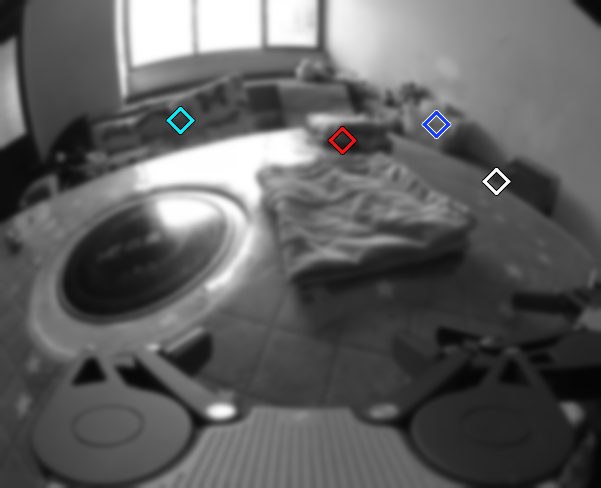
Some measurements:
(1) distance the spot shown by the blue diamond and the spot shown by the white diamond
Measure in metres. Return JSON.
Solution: {"answer_m": 0.524}
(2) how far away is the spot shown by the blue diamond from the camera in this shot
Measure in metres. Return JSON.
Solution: {"answer_m": 1.473}
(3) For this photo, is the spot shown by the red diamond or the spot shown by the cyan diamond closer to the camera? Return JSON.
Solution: {"answer": "spot shown by the red diamond"}
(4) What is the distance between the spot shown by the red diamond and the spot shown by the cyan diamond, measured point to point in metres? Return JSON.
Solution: {"answer_m": 1.542}
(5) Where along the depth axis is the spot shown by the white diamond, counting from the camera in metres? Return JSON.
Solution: {"answer_m": 1.319}
